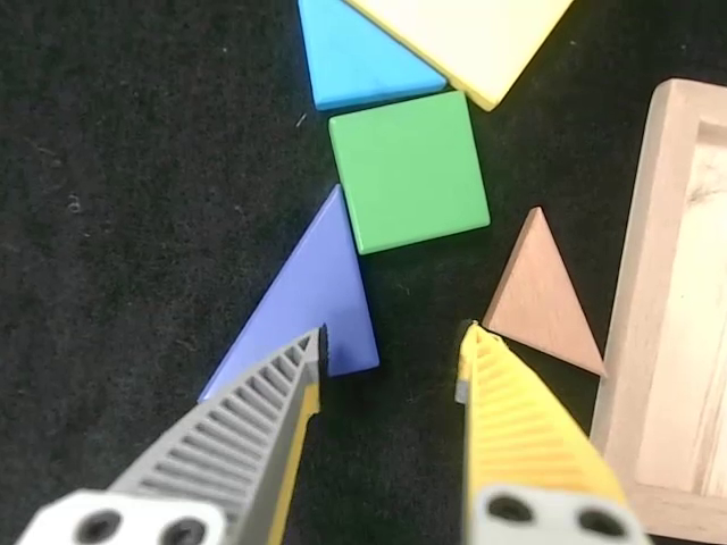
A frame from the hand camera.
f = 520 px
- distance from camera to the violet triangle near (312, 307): 13.1 cm
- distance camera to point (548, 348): 13.5 cm
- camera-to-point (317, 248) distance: 13.1 cm
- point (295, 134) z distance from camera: 14.0 cm
